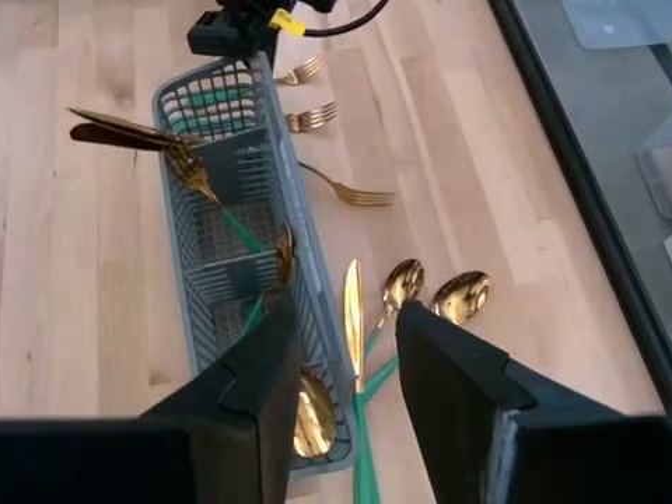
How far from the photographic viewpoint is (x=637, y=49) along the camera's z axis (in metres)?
1.822

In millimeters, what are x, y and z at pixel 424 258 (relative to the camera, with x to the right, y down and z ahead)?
(92, 7, 490)

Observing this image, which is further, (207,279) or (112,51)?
(112,51)

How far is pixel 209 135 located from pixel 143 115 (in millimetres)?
171

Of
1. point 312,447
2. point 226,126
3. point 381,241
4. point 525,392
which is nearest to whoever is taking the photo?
point 525,392

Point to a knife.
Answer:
(350, 315)

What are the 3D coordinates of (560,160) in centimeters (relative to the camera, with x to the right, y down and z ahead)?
(25.8, -10.6, 54.7)

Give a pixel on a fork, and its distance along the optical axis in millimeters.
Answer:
(339, 189), 500 millimeters

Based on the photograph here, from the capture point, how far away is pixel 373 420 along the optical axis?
426 millimetres

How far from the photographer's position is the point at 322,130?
0.535m

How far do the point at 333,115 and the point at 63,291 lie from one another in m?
0.352

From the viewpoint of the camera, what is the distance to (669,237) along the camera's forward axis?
4.962ft

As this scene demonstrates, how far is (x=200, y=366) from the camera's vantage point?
11.97 inches

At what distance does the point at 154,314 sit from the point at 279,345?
397mm

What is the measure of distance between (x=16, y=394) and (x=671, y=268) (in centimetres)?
171.2

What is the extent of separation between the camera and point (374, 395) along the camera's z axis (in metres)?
0.434

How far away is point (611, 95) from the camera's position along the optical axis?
1.723 meters

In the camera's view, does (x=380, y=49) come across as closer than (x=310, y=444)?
No

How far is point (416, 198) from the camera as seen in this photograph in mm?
515
